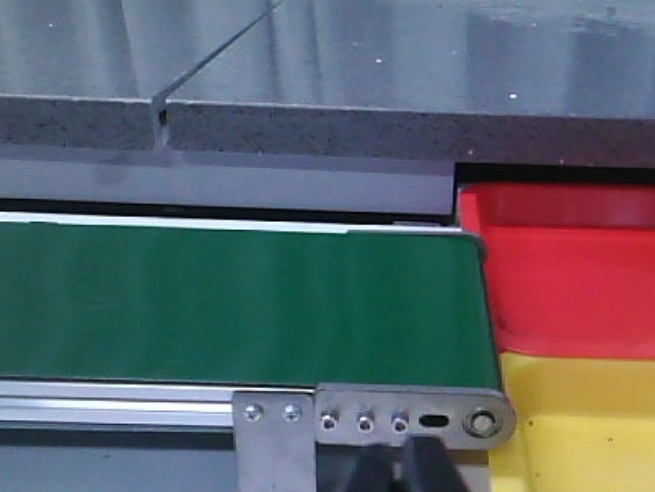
The distance from the camera to the spot at (67, 176) comes out to 0.66 m.
Depth-wise, of the spot at (36, 432) and the spot at (429, 481), the nearer is the spot at (429, 481).
Looking at the spot at (225, 305) and the spot at (201, 67), the camera sits closer to the spot at (225, 305).
The distance from the camera to the spot at (590, 396) is 0.40 m.
